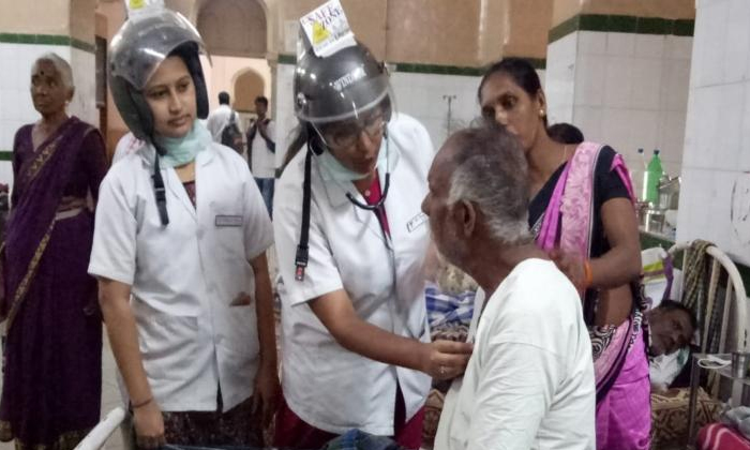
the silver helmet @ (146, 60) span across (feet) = 0.9
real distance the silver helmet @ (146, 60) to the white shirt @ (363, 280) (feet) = 2.2
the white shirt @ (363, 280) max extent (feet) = 2.3
